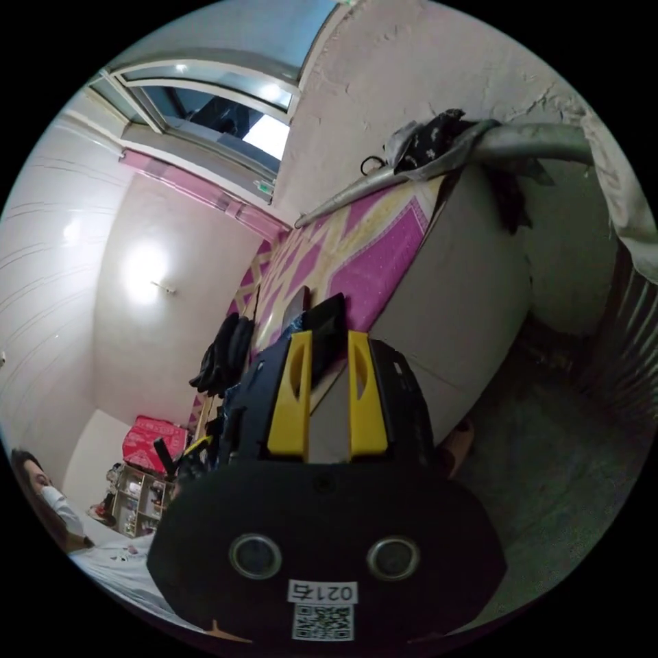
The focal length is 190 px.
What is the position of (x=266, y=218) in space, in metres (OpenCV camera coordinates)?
(-0.616, -1.114, 1.620)

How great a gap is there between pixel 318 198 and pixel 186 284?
199.3cm

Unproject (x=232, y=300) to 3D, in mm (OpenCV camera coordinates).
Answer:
(-1171, -400, 2123)

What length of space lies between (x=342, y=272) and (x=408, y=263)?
12.8 centimetres

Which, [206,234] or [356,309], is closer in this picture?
[356,309]

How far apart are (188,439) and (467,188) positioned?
3.885 m

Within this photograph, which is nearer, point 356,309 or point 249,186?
point 356,309

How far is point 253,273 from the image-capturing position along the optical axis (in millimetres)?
2086

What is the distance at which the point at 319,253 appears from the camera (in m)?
0.484

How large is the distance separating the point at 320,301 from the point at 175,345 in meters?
2.681

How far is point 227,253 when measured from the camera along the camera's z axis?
6.281 feet

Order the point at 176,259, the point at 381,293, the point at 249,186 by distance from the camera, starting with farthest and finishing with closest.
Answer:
the point at 176,259
the point at 249,186
the point at 381,293

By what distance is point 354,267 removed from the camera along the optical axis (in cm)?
28.4

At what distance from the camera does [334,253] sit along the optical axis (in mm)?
388

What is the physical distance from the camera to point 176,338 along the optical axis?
6.739 ft

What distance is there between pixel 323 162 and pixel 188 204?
2.104 meters

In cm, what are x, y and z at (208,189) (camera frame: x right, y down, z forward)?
(-117.1, -138.9, 133.7)

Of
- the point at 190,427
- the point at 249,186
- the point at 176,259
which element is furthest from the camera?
the point at 190,427

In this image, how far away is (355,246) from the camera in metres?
0.314

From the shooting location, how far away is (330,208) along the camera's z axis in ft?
1.886

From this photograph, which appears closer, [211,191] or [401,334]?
[401,334]

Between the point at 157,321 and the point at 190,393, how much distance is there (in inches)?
44.66

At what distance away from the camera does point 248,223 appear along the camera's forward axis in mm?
1621
